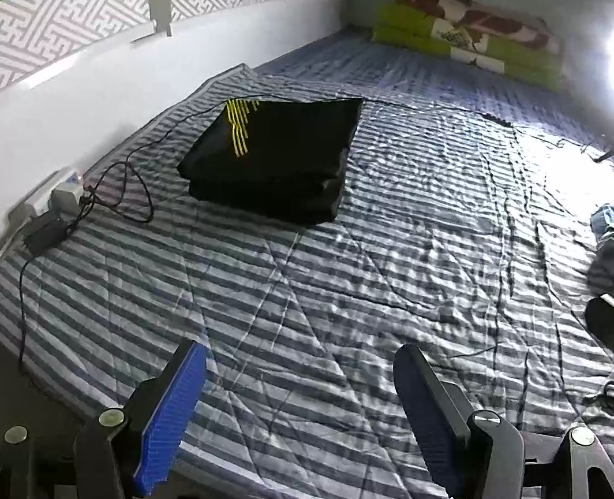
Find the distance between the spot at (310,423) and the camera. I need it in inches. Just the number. 11.0
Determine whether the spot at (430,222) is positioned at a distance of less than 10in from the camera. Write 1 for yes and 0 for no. 0
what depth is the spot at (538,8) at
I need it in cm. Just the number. 115.2
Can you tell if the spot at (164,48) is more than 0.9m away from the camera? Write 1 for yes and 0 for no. 0
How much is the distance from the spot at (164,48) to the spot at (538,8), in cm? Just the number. 168.4
